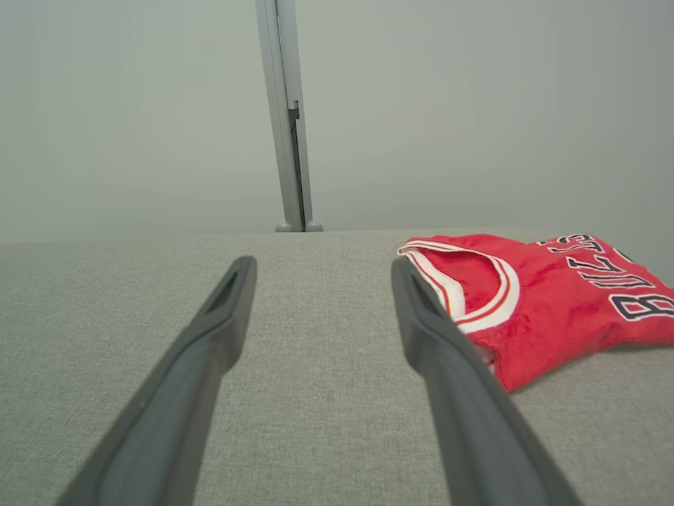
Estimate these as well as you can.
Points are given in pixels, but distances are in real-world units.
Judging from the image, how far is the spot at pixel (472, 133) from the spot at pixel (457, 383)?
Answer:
67.3 cm
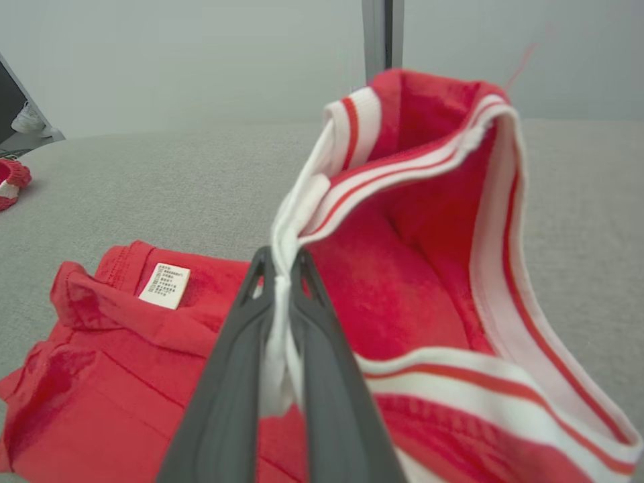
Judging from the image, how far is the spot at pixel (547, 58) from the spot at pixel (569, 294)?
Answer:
49.5 cm
